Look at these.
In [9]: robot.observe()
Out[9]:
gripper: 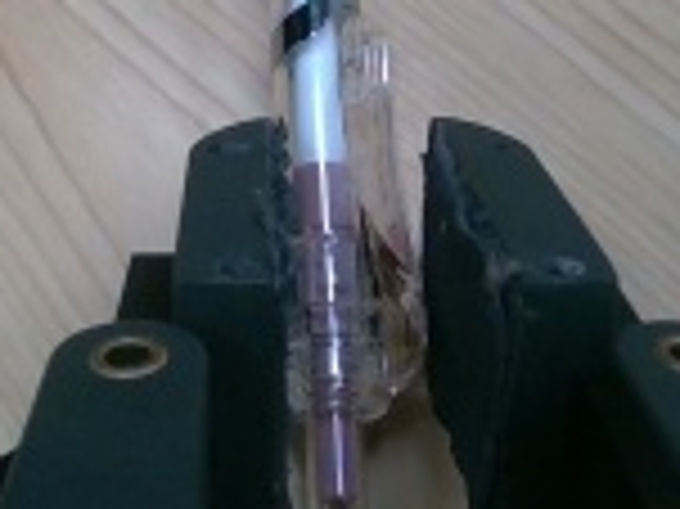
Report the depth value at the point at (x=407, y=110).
11.5 cm
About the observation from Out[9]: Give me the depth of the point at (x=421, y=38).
13.0 cm
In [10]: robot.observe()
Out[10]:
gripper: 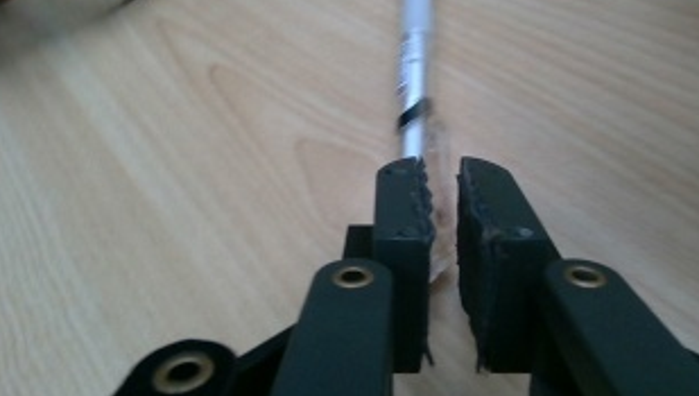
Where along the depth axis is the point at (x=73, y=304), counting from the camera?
14.6 cm
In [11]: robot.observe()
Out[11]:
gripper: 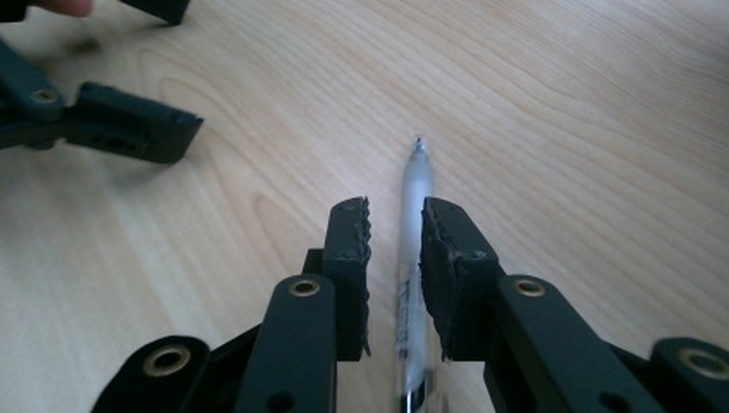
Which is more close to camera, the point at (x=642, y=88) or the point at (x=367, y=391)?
The point at (x=367, y=391)
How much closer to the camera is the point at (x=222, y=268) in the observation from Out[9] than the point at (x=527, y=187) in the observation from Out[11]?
6.5 cm
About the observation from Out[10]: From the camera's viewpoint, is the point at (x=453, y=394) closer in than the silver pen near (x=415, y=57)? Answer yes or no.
Yes
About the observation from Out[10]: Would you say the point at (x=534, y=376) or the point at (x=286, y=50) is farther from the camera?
The point at (x=286, y=50)
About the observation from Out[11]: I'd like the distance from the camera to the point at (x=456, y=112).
15.7 cm
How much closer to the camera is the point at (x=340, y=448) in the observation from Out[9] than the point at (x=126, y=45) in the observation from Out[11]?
10.4 cm
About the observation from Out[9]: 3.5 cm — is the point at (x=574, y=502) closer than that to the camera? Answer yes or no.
No
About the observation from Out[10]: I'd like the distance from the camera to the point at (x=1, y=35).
24.7 cm
